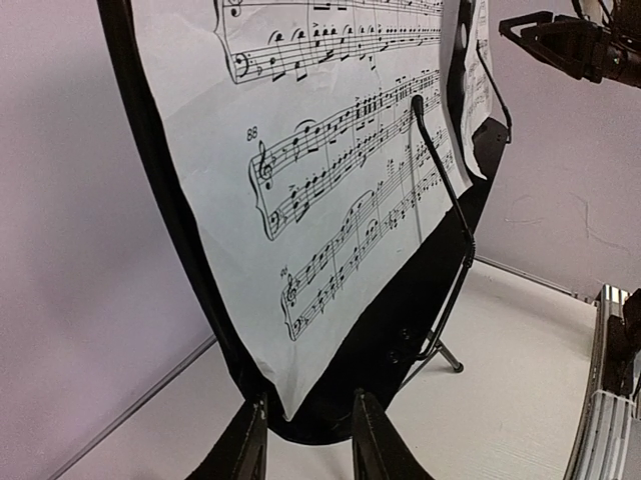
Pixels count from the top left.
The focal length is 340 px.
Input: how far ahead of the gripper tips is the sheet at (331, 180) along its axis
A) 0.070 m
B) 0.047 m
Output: B
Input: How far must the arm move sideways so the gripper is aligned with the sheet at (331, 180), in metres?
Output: Right by 0.007 m
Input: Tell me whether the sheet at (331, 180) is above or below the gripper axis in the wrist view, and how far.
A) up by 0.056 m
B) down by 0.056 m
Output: A
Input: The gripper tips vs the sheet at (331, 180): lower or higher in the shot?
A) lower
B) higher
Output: A
